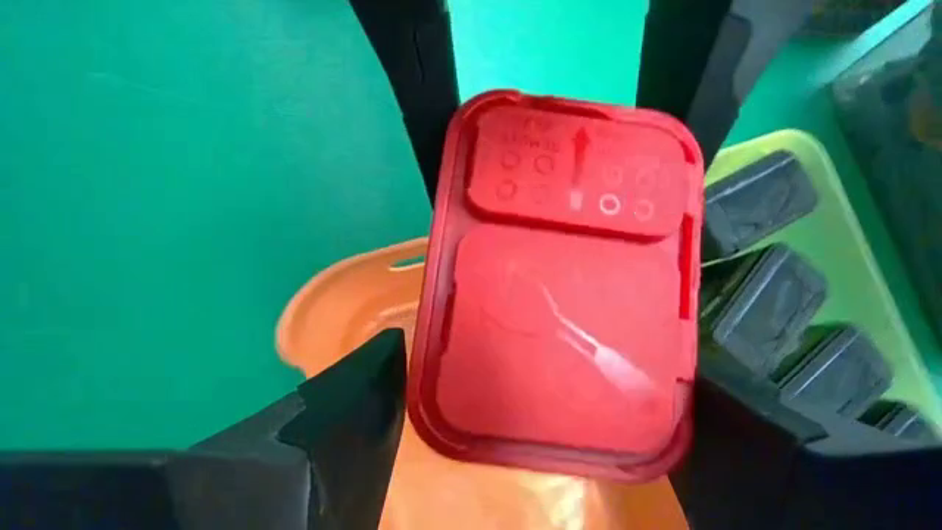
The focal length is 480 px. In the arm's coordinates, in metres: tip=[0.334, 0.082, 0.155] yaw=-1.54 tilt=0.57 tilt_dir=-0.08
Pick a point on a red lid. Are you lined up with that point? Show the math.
Red lid: at (554, 352)
Spot straight below the gripper: (523, 348)
Offset right in the picture ≈ 0.000 m
Offset up in the picture ≈ -0.002 m
Picture right, in the arm's axes = (cos(yaw), sin(yaw)) = (cos(-1.54), sin(-1.54)) = (0.031, -1.000)
Picture up, in the arm's axes = (-sin(yaw), cos(yaw)) = (1.000, 0.031)
Move = offset right × picture right + offset up × picture up = 0.000 × (0.031, -1.000) + (-0.002) × (1.000, 0.031) = (-0.002, 0.000) m
New position = tip + move = (0.334, 0.082) + (-0.002, 0.000) = (0.332, 0.082) m
Length of the move = √((-0.002)² + 0.000²) = 0.002 m
Lined up (within 0.02 m)? 0.002 < 0.02, so yes
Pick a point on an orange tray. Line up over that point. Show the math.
Orange tray: at (449, 493)
Spot straight below the gripper: (523, 348)
Offset right in the picture ≈ -0.014 m
Offset up in the picture ≈ -0.068 m
Picture right, in the arm's axes = (cos(yaw), sin(yaw)) = (cos(-1.54), sin(-1.54)) = (0.031, -1.000)
Picture up, in the arm's axes = (-sin(yaw), cos(yaw)) = (1.000, 0.031)
Move = offset right × picture right + offset up × picture up = -0.014 × (0.031, -1.000) + (-0.068) × (1.000, 0.031) = (-0.068, 0.012) m
New position = tip + move = (0.334, 0.082) + (-0.068, 0.012) = (0.266, 0.094) m
Length of the move = √((-0.068)² + 0.012²) = 0.069 m
Lined up already (within 0.02 m)? 0.069 ≥ 0.02, so no
